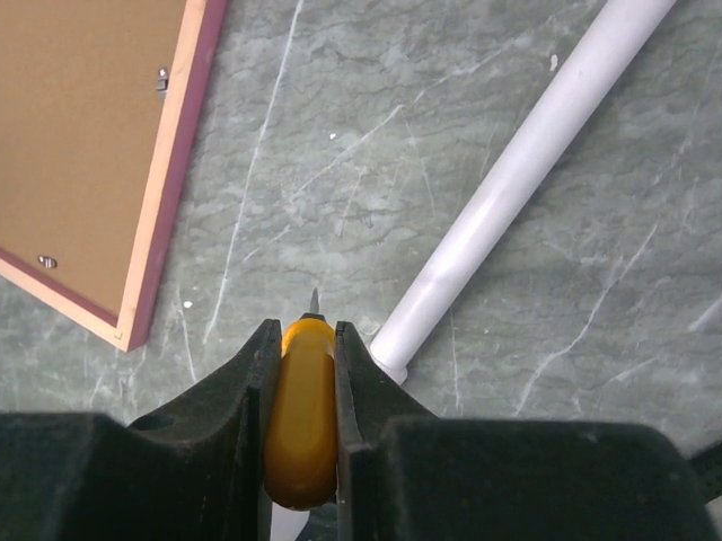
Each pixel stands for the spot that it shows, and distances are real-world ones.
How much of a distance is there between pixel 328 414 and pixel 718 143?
0.806ft

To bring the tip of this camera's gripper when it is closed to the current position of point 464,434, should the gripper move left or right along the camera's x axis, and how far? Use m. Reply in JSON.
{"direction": "right", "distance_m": 0.023}

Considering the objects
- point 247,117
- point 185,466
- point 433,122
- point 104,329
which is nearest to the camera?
point 185,466

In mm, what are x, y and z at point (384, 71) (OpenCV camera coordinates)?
(13, -118, 290)

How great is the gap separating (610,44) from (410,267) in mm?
153

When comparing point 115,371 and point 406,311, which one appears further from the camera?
point 115,371

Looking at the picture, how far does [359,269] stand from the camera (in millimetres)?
318

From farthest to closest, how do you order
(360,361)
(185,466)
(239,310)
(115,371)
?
(115,371)
(239,310)
(360,361)
(185,466)

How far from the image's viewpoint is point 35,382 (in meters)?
0.451

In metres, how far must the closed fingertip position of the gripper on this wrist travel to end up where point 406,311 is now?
0.145

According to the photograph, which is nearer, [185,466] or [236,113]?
[185,466]

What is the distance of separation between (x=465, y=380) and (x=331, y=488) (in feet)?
0.743

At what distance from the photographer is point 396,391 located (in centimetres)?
9.0

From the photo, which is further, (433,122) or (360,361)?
(433,122)

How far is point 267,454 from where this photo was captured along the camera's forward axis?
9.0 cm

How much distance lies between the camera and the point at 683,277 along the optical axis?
0.260m

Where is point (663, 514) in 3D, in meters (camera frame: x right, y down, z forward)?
(0.019, 0.015, 0.031)

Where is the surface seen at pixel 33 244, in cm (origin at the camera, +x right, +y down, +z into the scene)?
(-28.9, -2.3, 41.1)

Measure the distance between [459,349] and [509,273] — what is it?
0.056 metres

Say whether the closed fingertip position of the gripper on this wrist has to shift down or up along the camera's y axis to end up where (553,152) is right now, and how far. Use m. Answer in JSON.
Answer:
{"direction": "up", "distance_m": 0.077}

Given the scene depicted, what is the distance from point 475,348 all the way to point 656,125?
0.498 ft

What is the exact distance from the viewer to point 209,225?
351 mm

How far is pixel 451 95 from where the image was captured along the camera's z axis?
0.281m

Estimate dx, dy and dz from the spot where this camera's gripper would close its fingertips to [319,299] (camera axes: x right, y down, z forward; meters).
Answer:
(-0.013, 0.001, 0.183)

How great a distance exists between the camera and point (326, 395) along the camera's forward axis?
0.110 metres

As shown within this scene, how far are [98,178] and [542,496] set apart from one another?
16.12 inches

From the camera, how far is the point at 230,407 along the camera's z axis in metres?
0.079
